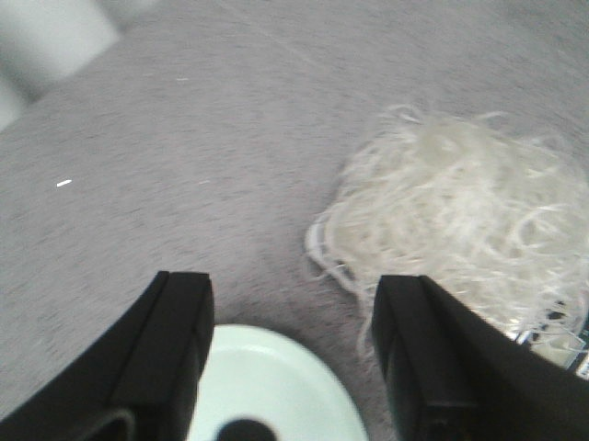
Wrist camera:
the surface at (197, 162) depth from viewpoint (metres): 0.403
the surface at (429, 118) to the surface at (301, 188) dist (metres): 0.128
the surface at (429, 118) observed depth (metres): 0.393
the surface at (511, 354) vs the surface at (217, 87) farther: surface at (217, 87)
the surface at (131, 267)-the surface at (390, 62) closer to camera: surface at (131, 267)
